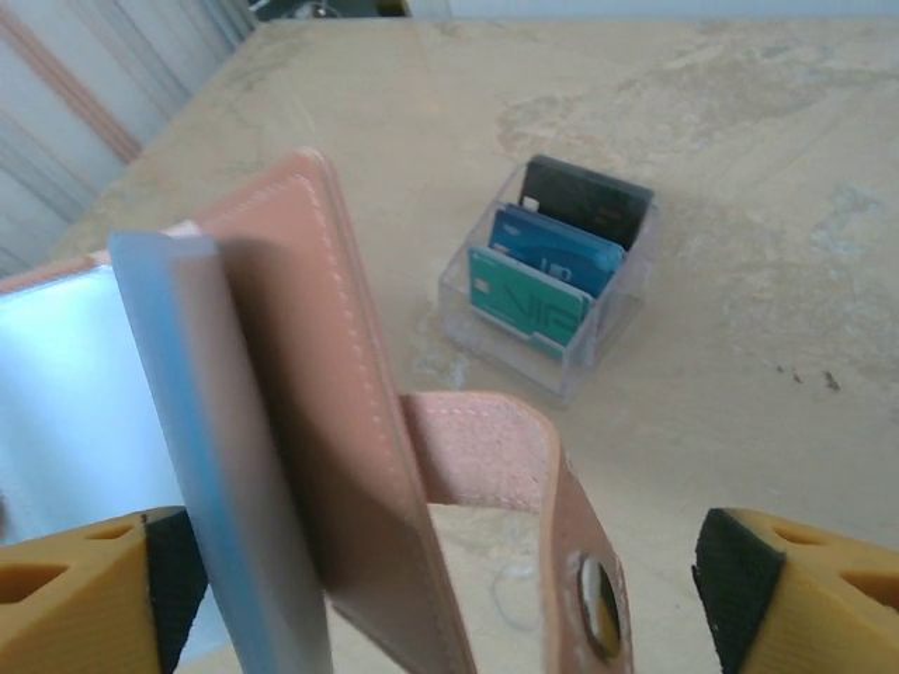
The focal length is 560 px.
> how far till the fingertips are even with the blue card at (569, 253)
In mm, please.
251 mm
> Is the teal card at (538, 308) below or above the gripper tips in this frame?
Above
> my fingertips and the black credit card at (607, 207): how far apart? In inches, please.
10.9 in
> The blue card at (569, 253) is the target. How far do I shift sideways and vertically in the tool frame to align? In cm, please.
7.0 cm to the right, 3.4 cm down
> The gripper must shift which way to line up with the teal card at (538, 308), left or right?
Right
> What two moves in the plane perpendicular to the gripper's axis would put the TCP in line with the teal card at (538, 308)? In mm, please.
53 mm to the right, 67 mm down
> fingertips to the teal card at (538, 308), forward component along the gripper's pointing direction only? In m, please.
0.243 m
